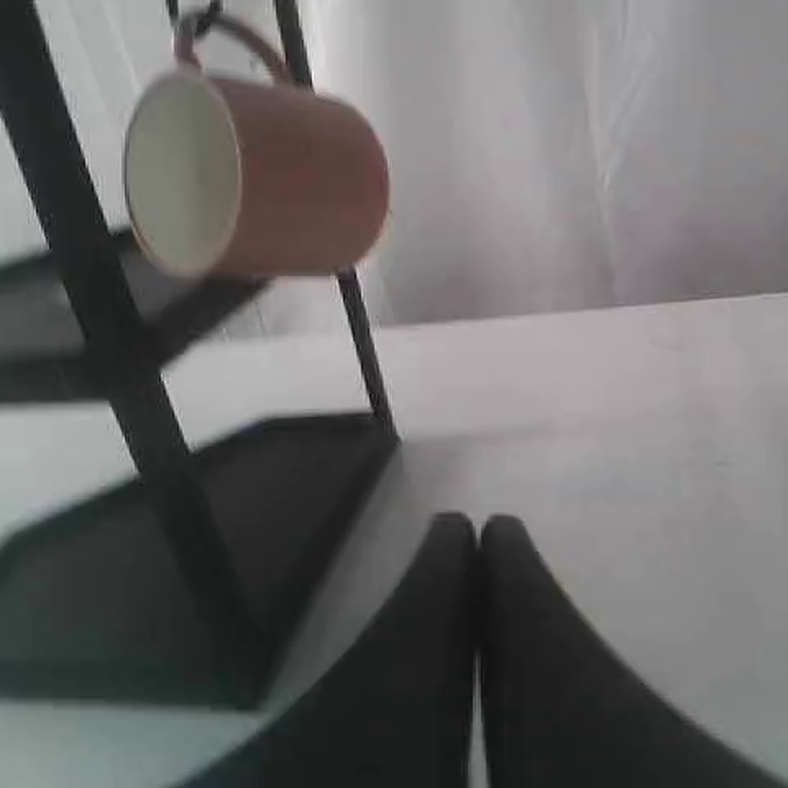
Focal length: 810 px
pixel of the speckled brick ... No speckled brick in this image
the rack post near (104, 329) L-R distance from jaws ... Left: 13.8 cm
